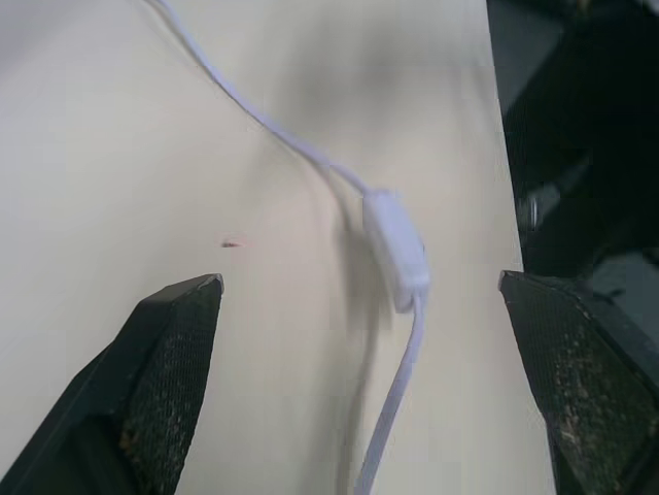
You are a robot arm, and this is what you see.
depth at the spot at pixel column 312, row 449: 15.1cm.
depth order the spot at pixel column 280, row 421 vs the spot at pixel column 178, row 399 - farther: The spot at pixel column 280, row 421.
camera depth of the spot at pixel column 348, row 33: 32.9cm.
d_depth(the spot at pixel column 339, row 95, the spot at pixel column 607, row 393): 21.7cm.
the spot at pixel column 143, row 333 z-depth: 6.9cm.
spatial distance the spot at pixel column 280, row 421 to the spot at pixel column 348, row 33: 30.0cm.
